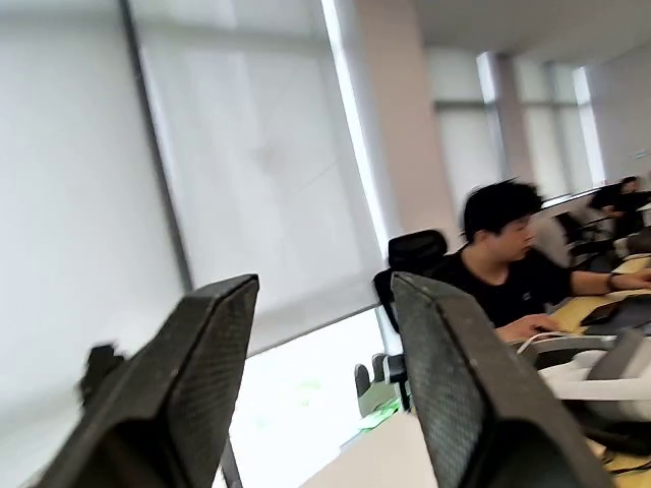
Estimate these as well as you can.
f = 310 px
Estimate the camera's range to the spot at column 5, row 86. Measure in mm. about 1143 millimetres
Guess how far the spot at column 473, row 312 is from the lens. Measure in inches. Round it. about 3 inches
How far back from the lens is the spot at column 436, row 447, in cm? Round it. about 7 centimetres
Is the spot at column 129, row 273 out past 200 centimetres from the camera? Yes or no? no
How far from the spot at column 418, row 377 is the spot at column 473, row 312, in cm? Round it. about 2 centimetres
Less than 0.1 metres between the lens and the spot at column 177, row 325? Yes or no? yes
